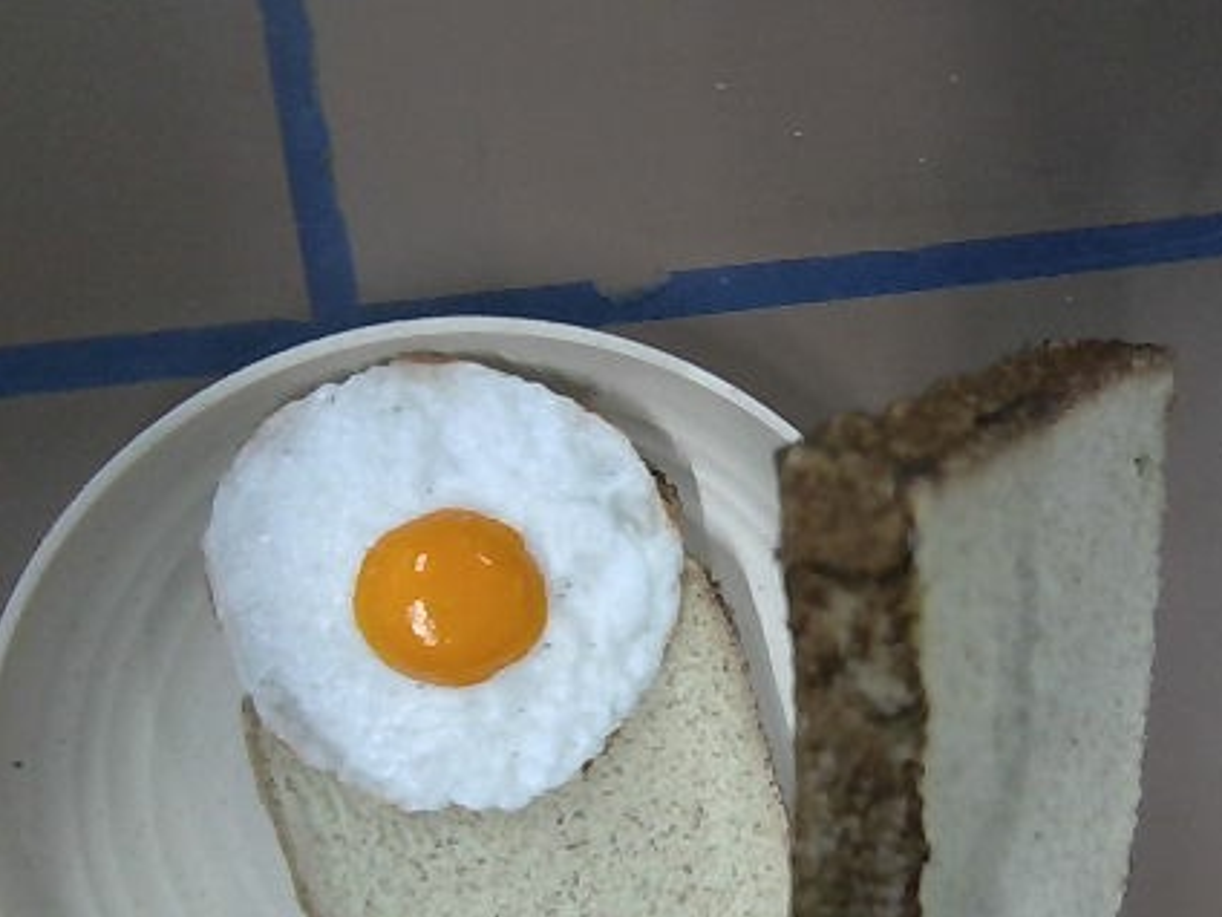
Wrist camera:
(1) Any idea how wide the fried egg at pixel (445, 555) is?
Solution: roughly 93 mm
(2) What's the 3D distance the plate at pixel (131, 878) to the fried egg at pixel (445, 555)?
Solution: roughly 100 mm
